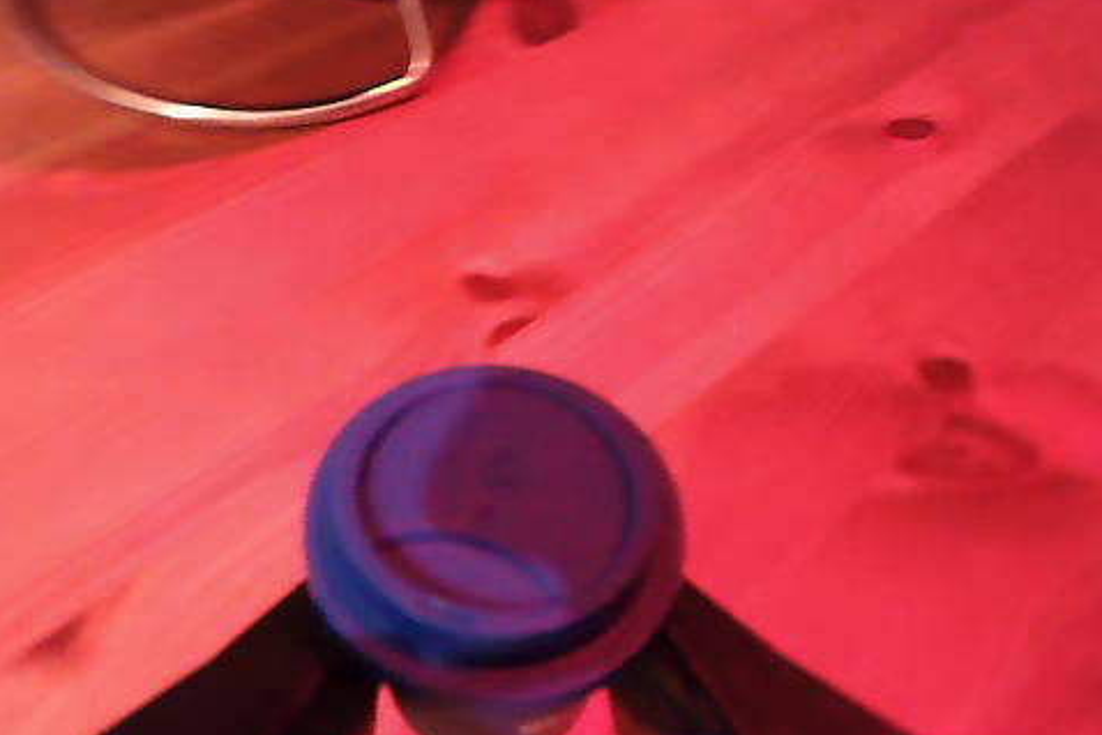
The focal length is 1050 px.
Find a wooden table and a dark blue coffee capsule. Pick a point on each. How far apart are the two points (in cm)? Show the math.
Wooden table: at (900, 229), depth ≈ 32.0 cm
Dark blue coffee capsule: at (489, 540), depth ≈ 9.0 cm
Difference across the image ≈ 14.5 cm
Depth difference = 32.0 - 9.0 = 23.0 cm
Straight-line distance = sqrt(difference across the image^2 + depth difference^2) = sqrt(14.5^2 + 23.0^2) = 27.2 cm
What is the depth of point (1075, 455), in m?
0.272
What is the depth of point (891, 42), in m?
0.380
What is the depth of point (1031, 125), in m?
0.355
